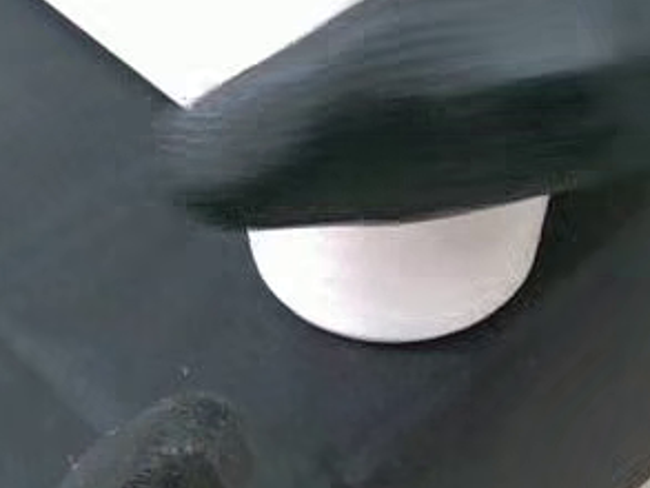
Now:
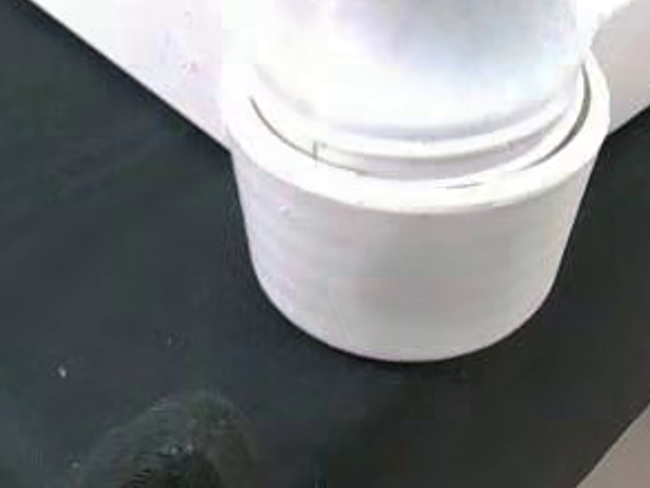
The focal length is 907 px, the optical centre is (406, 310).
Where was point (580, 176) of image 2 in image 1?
moved
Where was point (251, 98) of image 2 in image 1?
hidden
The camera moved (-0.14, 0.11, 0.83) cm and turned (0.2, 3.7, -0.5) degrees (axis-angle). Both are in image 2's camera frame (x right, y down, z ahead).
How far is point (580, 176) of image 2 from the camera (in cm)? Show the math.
Same point in image 1: it moved, so can't triangulate
Depth ≈ 13.8 cm
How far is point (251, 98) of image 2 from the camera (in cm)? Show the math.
Same point in image 1: hidden, so can't triangulate
Depth ≈ 13.9 cm
